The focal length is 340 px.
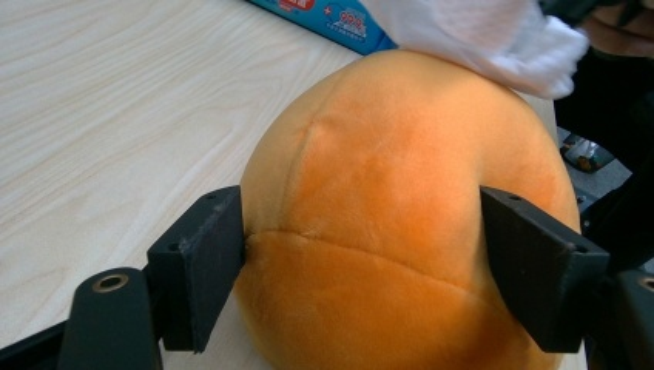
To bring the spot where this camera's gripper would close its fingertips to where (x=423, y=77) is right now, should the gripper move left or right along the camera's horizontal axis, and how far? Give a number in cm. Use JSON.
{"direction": "right", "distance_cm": 1.8}

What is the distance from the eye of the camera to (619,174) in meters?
1.494

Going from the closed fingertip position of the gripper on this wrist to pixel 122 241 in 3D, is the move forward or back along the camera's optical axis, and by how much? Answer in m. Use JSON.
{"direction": "forward", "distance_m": 0.037}

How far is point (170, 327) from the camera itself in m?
0.069

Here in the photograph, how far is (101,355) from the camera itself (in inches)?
1.86

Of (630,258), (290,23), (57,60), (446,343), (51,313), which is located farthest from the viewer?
(630,258)

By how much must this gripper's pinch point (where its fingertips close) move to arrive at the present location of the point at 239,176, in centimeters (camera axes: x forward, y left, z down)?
(7.5, 5.9, -1.2)

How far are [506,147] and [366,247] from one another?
0.165ft

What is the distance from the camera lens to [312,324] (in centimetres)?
8.5

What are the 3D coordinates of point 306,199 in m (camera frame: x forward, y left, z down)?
(0.089, 0.006, 0.004)

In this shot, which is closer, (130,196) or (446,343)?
(446,343)

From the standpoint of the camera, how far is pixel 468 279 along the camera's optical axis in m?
0.082

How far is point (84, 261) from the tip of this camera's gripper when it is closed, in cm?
11.9

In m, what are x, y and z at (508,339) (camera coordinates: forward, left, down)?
(0.082, -0.045, 0.038)

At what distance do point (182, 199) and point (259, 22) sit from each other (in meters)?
0.203

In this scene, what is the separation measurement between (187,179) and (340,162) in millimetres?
120

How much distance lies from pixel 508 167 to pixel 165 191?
0.155 meters

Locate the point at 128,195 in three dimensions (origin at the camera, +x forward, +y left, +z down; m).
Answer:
(0.166, 0.099, 0.005)

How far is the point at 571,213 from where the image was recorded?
3.80 inches

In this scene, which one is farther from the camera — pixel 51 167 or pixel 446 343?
pixel 51 167

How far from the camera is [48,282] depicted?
0.134m

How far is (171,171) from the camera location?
7.10 inches

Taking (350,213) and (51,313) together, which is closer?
(350,213)

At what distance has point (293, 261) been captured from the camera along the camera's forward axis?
8.8 centimetres

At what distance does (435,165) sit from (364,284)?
1.37 inches

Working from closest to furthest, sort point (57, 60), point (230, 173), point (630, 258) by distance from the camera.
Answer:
point (230, 173) → point (57, 60) → point (630, 258)

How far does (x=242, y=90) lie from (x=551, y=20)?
185 mm
